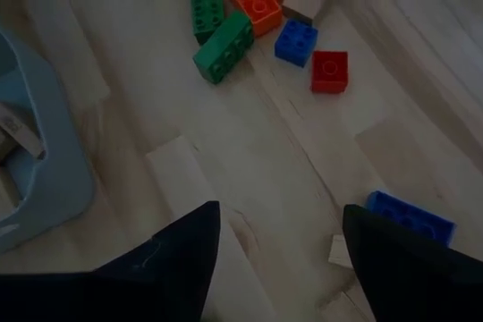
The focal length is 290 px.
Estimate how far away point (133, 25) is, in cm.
31.6
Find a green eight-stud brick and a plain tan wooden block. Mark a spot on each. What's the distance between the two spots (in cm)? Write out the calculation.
Green eight-stud brick: at (220, 54), depth ≈ 26.4 cm
Plain tan wooden block: at (13, 123), depth ≈ 25.1 cm
Offset across the image ≈ 19.0 cm
Depth offset = 26.4 − 25.1 = 1.3 cm
Distance = √(offset across the image² + depth offset²) = √(19.0² + 1.3²) = 19.0 cm
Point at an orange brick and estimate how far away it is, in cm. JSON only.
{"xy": [269, 16], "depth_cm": 28.0}
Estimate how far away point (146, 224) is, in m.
0.267
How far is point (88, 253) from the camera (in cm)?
26.5
